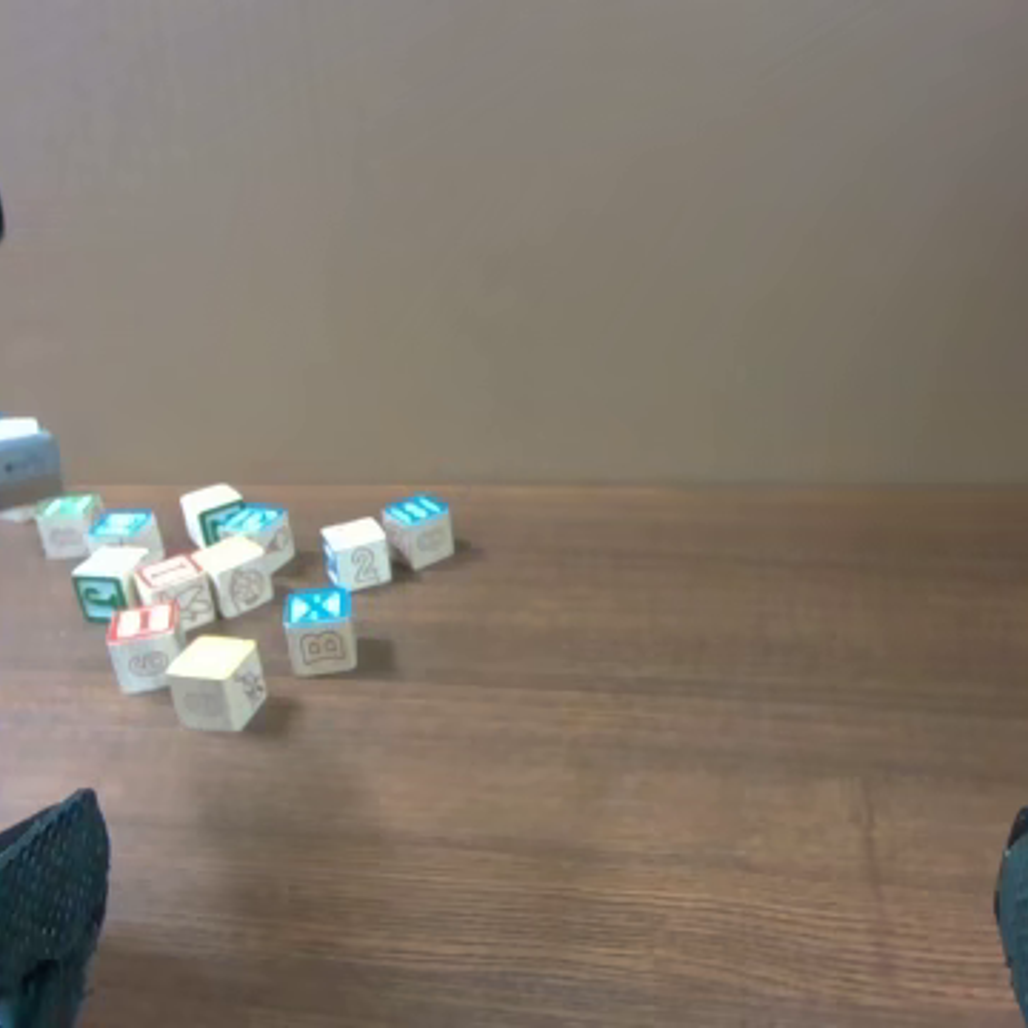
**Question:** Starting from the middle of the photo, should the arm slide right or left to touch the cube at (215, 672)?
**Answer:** left

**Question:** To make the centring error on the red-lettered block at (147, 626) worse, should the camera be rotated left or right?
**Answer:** right

